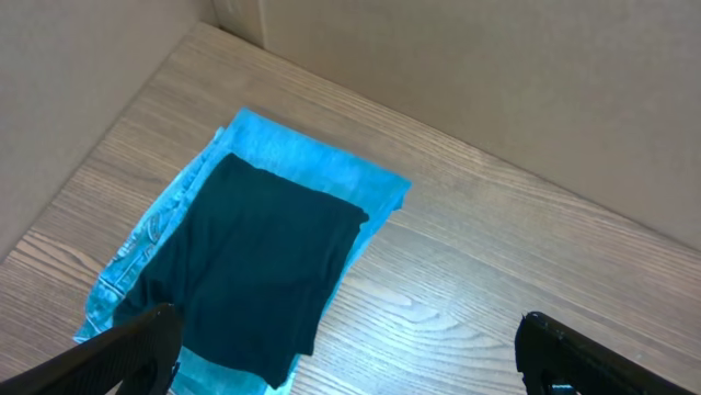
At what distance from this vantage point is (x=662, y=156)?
41.7cm

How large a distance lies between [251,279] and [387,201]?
0.18m

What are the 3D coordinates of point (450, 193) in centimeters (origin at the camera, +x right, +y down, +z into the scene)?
(14.5, -0.7, 52.3)

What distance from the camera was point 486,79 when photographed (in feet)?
1.40

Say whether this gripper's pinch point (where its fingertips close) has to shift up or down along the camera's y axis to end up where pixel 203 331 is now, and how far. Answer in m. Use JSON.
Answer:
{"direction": "down", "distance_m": 0.088}

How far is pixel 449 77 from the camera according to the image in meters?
0.45

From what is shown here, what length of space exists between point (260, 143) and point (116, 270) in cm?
21.1

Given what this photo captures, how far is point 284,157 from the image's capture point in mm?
449

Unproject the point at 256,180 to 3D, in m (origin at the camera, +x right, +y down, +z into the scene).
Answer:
(-0.104, -0.020, 0.390)

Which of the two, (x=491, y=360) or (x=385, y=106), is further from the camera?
(x=385, y=106)

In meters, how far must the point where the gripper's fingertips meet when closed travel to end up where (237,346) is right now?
0.27

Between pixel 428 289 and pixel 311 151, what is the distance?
237 mm

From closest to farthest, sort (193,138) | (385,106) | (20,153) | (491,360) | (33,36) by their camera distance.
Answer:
(33,36)
(20,153)
(491,360)
(193,138)
(385,106)

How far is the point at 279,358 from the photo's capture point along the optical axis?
0.33 metres

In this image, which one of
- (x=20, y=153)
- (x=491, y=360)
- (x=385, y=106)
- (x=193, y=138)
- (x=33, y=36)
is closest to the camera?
(x=33, y=36)

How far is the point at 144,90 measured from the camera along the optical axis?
20.30 inches

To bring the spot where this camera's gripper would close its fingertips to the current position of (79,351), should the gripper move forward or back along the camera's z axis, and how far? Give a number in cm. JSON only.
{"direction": "back", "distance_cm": 3.0}

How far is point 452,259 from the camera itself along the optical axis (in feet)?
1.61

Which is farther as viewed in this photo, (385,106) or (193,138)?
(385,106)

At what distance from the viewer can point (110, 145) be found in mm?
483

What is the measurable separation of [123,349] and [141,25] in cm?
51.6

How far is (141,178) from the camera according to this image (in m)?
0.47

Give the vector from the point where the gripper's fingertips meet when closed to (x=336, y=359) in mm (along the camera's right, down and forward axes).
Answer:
(-18, 161, 336)

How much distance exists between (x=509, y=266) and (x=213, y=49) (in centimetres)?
55.0

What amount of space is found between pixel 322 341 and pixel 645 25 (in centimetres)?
45.5

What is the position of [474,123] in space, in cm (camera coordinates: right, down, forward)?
(17.5, -10.7, 50.5)

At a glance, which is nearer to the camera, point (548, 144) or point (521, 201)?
point (548, 144)
